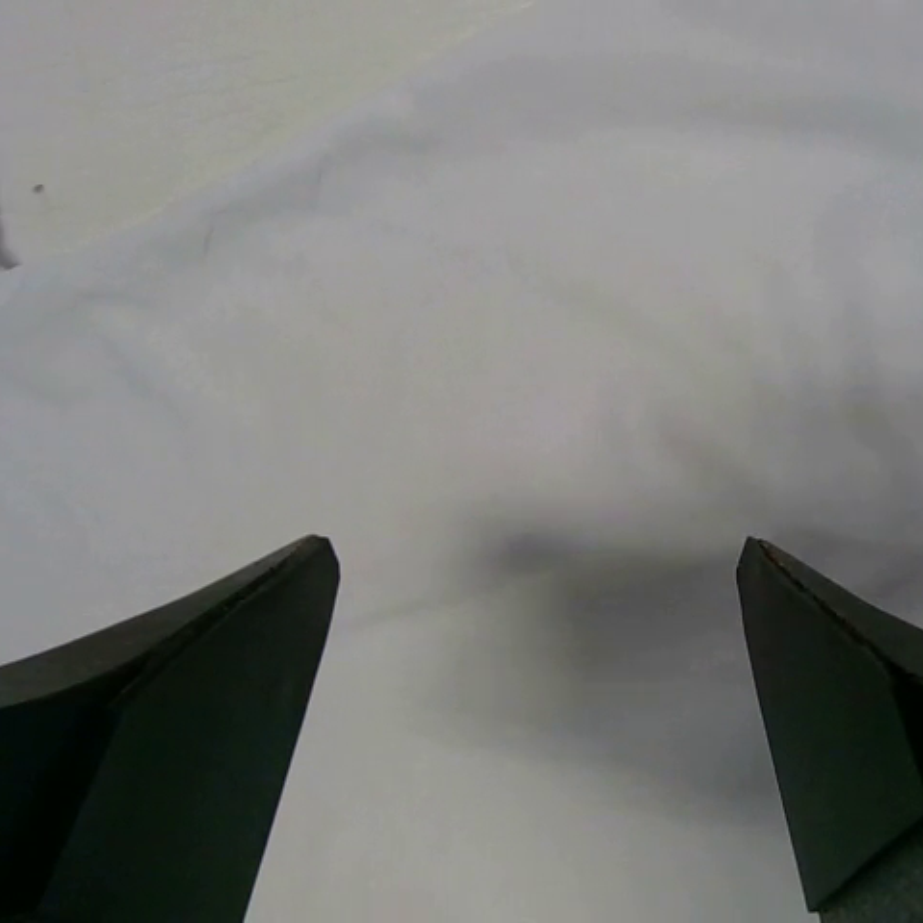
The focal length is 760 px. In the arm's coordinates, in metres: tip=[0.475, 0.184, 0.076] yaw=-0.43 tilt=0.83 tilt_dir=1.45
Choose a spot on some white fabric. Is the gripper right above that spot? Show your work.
White fabric: at (654, 283)
Going straight down, the gripper lands at: (613, 512)
Gap right in the image ~ 0.011 m
Gap up in the image ~ 0.060 m
Image right, in the arm's axes = (cos(yaw), sin(yaw)) = (cos(-0.43), sin(-0.43)) = (0.909, -0.417)
Image up, in the arm's axes = (-sin(yaw), cos(yaw)) = (0.417, 0.909)
Move = gap right * image right + gap up * image up = 0.011 * (0.909, -0.417) + 0.060 * (0.417, 0.909) = (0.035, 0.050) m
Goal = tip + move = (0.475, 0.184) + (0.035, 0.050) = (0.510, 0.234) m
Distance to move = sqrt(0.035**2 + 0.050**2) = 0.061 m
Lined up (within 0.02 m)? 0.061 >= 0.02, so no
